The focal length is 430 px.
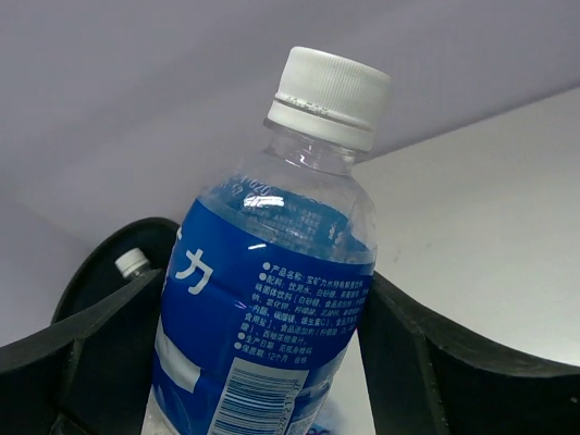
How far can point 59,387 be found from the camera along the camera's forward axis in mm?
73

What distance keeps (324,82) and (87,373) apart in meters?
0.09

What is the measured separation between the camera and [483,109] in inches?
24.34

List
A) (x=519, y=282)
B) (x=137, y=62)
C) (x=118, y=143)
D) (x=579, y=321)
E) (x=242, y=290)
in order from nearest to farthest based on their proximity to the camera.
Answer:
1. (x=242, y=290)
2. (x=579, y=321)
3. (x=519, y=282)
4. (x=137, y=62)
5. (x=118, y=143)

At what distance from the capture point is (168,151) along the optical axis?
2.357ft

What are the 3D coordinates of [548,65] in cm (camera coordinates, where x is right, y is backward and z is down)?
(33.2, -56.0, -19.5)

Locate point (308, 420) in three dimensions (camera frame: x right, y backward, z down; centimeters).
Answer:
(0.6, -13.2, 6.3)

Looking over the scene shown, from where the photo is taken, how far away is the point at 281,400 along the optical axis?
0.381ft

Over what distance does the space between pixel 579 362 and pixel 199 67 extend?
0.55 metres

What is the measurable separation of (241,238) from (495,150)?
56.8 centimetres

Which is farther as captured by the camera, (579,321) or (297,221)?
(579,321)

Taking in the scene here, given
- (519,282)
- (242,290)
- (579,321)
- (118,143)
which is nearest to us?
(242,290)

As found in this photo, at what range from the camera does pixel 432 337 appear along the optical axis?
0.09 meters

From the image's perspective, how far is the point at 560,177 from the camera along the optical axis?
52.1cm

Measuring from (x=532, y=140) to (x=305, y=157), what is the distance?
54.9 cm

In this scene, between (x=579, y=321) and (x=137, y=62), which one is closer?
(x=579, y=321)

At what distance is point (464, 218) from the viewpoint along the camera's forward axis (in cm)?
55.4

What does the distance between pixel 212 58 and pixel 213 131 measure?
0.13 meters

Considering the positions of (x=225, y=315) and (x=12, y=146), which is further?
(x=12, y=146)

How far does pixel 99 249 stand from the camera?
0.47 meters

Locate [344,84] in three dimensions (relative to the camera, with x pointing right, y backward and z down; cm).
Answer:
(1.4, -11.2, -3.4)

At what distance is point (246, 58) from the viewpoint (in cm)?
57.2

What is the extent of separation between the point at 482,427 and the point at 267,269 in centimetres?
5.8
